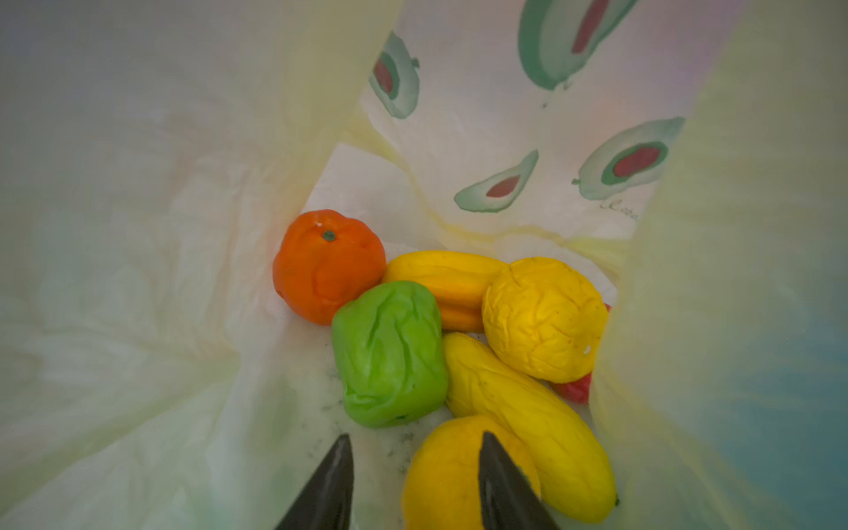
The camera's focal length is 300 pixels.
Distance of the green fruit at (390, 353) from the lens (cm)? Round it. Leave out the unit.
15
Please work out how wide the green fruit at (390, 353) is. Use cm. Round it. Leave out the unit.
6
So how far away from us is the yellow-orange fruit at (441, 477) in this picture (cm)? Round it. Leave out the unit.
12
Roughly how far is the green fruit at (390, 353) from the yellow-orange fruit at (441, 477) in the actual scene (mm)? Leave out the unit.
56
